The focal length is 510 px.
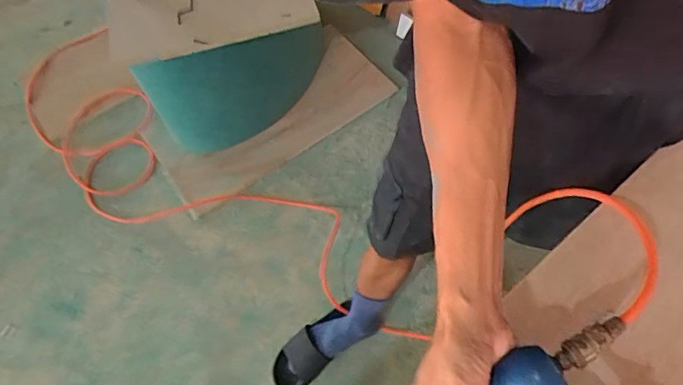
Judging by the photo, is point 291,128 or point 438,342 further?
point 291,128

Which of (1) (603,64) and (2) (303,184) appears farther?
(2) (303,184)

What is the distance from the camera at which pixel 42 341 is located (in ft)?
4.518

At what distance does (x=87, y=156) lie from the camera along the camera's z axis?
1.546 metres

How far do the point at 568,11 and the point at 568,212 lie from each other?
49.5 centimetres

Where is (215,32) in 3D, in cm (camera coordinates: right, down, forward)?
(-28.7, -36.9, 117.7)

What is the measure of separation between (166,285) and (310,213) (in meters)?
0.416

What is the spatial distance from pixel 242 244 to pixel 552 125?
1.032m

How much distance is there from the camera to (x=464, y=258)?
1.301 ft

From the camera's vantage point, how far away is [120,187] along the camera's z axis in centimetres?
149.0

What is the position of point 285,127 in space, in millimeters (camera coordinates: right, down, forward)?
(-165, -194, 1531)

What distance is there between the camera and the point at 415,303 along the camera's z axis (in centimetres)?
144.8

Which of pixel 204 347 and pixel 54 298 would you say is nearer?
pixel 204 347

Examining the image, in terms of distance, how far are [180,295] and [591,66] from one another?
3.898ft

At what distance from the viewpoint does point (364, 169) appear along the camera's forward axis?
152.4 cm

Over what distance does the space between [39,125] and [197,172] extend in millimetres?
455

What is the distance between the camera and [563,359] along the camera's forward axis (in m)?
0.392

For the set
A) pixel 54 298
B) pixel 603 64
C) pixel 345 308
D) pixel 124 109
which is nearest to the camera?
pixel 603 64

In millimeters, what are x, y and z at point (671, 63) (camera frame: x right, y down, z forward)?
(225, -88, 332)

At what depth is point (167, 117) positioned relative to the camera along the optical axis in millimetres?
1435

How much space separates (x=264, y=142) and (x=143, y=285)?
1.678 feet

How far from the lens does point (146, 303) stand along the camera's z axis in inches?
51.99

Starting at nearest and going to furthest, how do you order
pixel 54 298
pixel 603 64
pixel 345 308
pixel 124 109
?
pixel 603 64 < pixel 345 308 < pixel 54 298 < pixel 124 109
